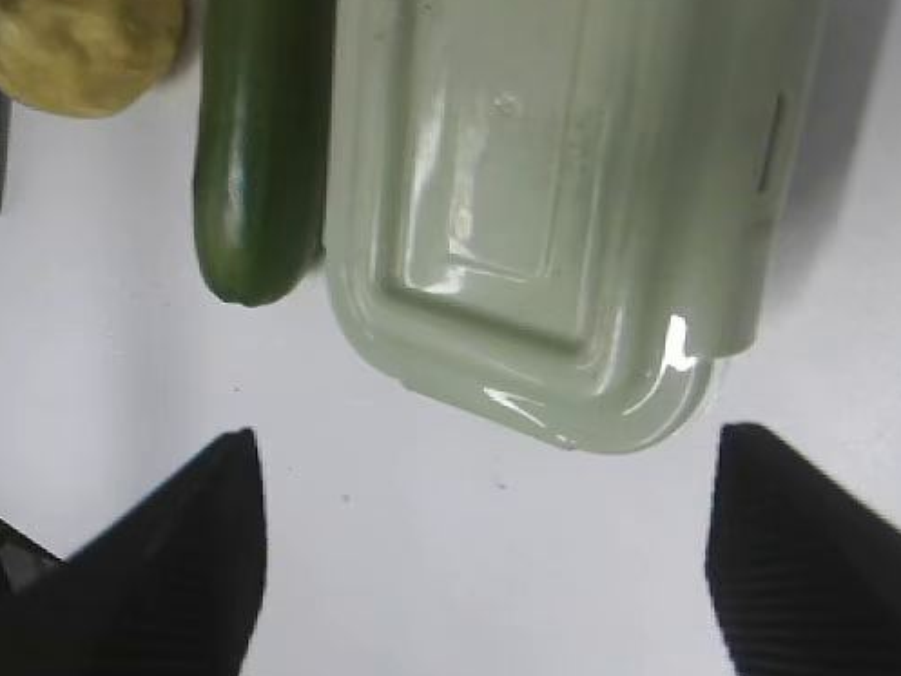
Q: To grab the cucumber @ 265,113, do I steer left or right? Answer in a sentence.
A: Relative to my fingers, the cucumber @ 265,113 is on my left.
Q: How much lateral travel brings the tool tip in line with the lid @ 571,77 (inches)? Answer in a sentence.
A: Measured left/right from the fingertips, the lid @ 571,77 sits 0.7 in to the right.
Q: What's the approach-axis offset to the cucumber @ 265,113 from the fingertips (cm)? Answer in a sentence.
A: The gripper's remaining advance to be level with the cucumber @ 265,113 is 15.3 cm.
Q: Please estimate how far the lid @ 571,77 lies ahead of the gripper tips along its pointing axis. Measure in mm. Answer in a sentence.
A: Ignoring sideways offset, the lid @ 571,77 is ahead of the fingertips along the tool axis by 75 mm.
